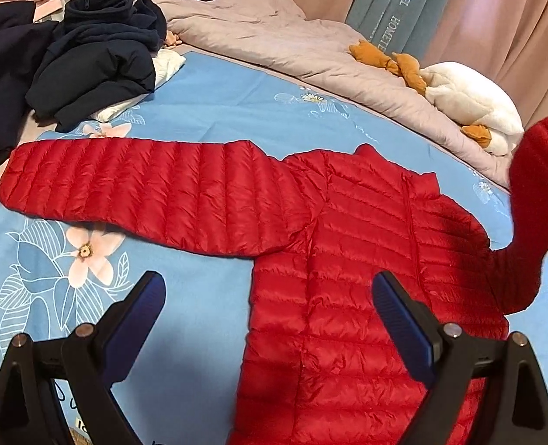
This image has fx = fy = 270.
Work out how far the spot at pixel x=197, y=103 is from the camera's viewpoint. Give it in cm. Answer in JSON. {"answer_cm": 45.4}
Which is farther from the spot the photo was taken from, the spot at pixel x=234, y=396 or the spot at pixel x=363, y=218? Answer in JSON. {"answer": "spot at pixel x=363, y=218"}
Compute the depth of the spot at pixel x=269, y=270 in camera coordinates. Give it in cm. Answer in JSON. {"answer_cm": 28.4}
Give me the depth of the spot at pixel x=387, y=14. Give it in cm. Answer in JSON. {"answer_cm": 95.5}
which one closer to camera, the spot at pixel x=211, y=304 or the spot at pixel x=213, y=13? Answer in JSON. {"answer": "spot at pixel x=211, y=304"}
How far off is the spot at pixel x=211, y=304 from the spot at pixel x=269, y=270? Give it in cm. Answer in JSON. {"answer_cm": 7.1}
